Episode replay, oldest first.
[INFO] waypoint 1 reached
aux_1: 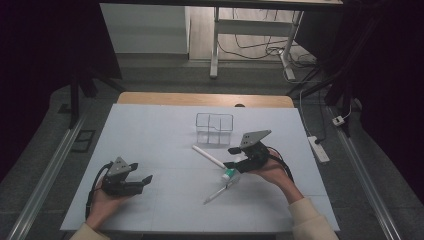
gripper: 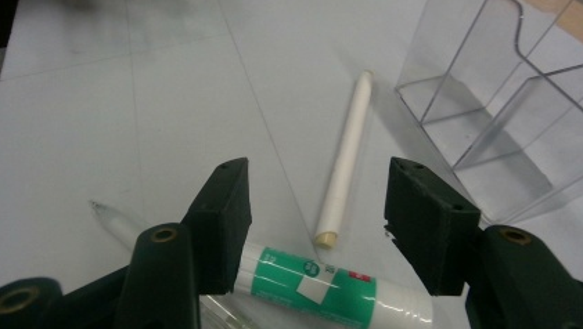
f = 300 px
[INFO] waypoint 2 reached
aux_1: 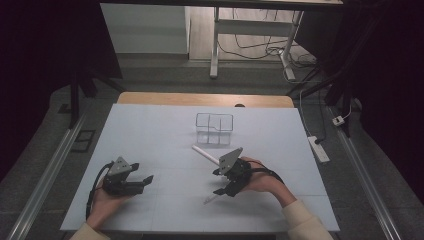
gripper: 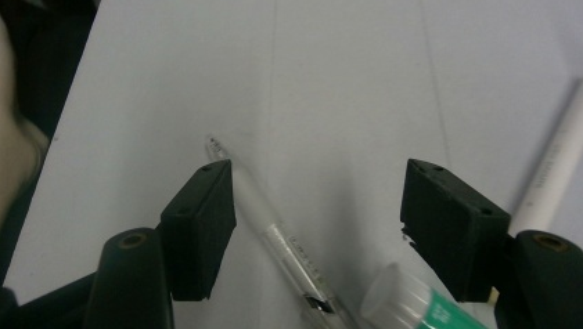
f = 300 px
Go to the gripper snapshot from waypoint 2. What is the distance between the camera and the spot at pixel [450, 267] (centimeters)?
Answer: 7.7
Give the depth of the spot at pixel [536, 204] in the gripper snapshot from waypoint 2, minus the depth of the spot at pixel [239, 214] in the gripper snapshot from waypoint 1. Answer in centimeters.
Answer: 5.7
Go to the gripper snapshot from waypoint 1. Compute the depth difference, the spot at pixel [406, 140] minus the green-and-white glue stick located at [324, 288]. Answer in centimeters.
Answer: 7.6
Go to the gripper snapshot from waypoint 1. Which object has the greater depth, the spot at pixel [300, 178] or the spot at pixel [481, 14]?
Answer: spot at pixel [300, 178]
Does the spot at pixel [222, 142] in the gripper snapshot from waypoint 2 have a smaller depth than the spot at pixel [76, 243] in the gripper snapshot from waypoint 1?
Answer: Yes
